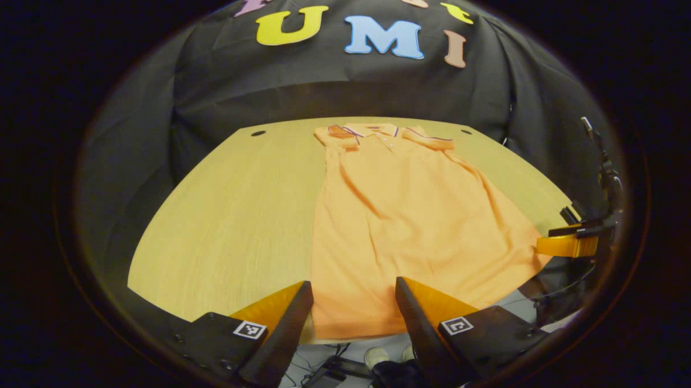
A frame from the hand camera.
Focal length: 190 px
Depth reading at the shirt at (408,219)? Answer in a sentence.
In camera coordinates, the shirt at (408,219) has a depth of 9.0 in.

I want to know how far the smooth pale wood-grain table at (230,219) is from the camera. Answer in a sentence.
Seen from the camera, the smooth pale wood-grain table at (230,219) lies at a depth of 9.1 in.

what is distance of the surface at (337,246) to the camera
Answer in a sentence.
Along the camera's viewing axis, the surface at (337,246) is 7.7 in out.

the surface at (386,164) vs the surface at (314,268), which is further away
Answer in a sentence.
Depth comparison of the surface at (386,164) and the surface at (314,268): the farther is the surface at (386,164).

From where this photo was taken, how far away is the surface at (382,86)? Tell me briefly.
The surface at (382,86) is at a depth of 26.5 in.

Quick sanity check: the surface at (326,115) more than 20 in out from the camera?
yep

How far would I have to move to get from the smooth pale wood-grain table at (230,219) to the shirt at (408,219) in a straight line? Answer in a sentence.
The distance separating the smooth pale wood-grain table at (230,219) and the shirt at (408,219) is roughly 10.0 in.

